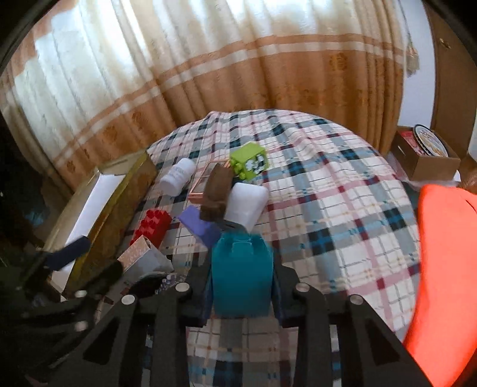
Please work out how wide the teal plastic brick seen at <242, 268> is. 31mm
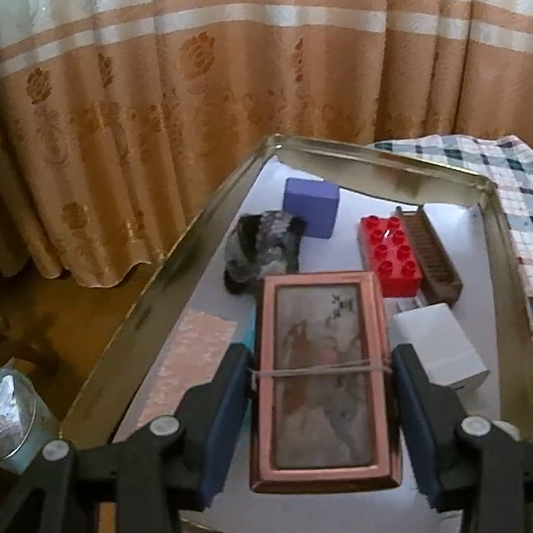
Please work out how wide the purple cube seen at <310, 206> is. 39mm
